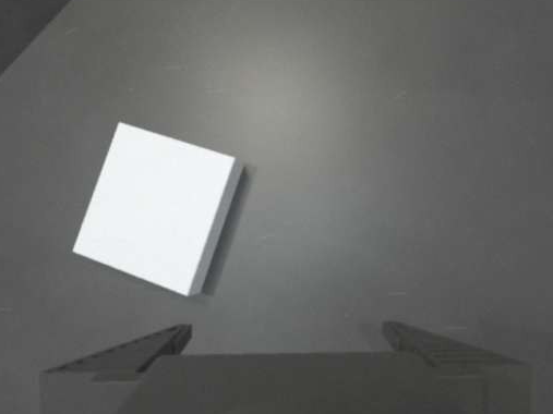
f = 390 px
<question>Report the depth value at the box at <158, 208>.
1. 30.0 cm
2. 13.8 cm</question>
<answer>1</answer>
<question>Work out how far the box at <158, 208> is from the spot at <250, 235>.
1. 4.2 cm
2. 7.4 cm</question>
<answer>2</answer>
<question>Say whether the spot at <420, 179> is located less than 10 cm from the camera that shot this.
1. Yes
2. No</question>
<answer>2</answer>
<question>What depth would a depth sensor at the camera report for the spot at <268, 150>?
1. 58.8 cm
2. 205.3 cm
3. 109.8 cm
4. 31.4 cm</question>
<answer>4</answer>
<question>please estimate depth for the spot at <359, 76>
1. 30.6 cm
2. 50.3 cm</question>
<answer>1</answer>
